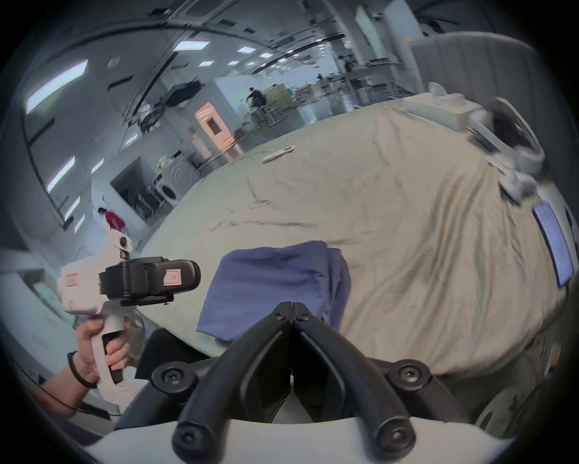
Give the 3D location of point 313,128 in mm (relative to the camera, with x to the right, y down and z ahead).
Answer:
(128, -557, 809)

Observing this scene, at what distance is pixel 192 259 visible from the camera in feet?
1.512

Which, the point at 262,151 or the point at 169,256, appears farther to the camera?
the point at 262,151

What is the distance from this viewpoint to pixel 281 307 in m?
0.097

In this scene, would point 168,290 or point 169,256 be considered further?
point 169,256

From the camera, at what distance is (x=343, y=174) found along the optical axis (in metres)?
0.397

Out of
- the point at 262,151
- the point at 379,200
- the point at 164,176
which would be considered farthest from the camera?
the point at 164,176

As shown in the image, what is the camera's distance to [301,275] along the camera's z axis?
0.729 feet

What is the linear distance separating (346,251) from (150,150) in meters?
8.035

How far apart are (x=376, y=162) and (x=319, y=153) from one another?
0.741 feet

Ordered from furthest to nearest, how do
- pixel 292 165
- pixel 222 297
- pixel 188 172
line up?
pixel 188 172, pixel 292 165, pixel 222 297

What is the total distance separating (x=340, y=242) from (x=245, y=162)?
0.834m

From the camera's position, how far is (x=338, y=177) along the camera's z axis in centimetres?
39.7

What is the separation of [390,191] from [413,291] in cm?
19.9

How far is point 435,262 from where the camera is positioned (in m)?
0.173

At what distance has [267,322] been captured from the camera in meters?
0.081

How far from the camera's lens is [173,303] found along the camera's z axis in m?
0.365

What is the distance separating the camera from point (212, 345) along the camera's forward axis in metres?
0.241

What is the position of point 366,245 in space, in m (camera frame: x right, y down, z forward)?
(0.118, 0.021, 0.246)

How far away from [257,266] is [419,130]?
0.599m

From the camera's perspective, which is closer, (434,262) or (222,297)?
(434,262)

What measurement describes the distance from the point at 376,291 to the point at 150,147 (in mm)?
8172

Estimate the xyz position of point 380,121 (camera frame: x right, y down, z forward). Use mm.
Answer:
(358, -437, 526)
